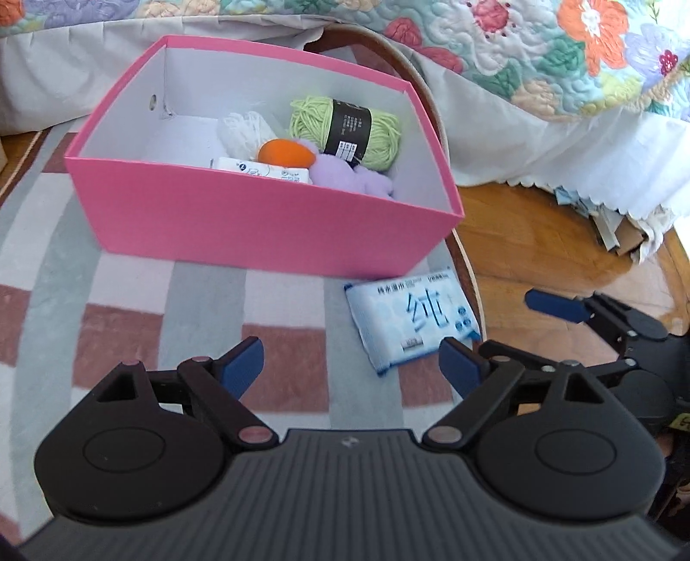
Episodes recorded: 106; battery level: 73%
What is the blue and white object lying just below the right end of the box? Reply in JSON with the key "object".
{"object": "soft plastic packet"}
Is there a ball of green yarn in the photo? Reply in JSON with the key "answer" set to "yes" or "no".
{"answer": "yes"}
Distance of the orange ball seen at (285,152) from the lens, in cm? Number only.
27.4
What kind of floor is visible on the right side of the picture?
A shiny wooden floor
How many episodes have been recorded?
106 episodes have been recorded.
From where the camera is, is pixel (375,82) the more distant one compared to the rug seen at (129,302)? Yes or no?
yes
Is the pink box seen at (259,224) or is pixel (267,139) the farther one from the camera?
pixel (267,139)
